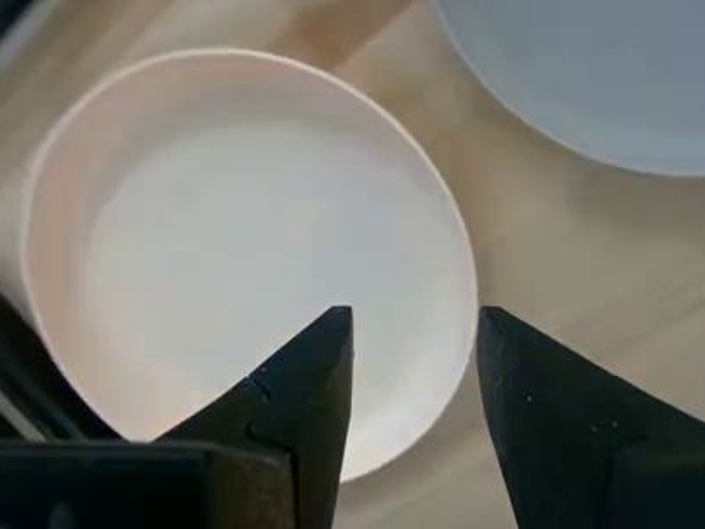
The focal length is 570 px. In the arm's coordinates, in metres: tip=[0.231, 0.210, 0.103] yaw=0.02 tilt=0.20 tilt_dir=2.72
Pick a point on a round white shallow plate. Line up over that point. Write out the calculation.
Round white shallow plate: pixel (241, 204)
Where the gripper would land: (450, 211)
Gap right in the image ≈ -0.086 m
Gap up in the image ≈ -0.001 m
Image right, in the arm's axes = (cos(yaw), sin(yaw)) = (cos(0.02), sin(0.02)) = (1.000, 0.020)
Image up, in the arm's axes = (-sin(yaw), cos(yaw)) = (-0.020, 1.000)
Move = gap right × image right + gap up × image up = -0.086 × (1.000, 0.020) + (-0.001) × (-0.020, 1.000) = (-0.086, -0.003) m
New position = tip + move = (0.231, 0.210) + (-0.086, -0.003) = (0.145, 0.207) m
Length of the move = √((-0.086)² + (-0.003)²) = 0.086 m
Lined up before the move (within 0.02 m)? 0.086 ≥ 0.02, so no
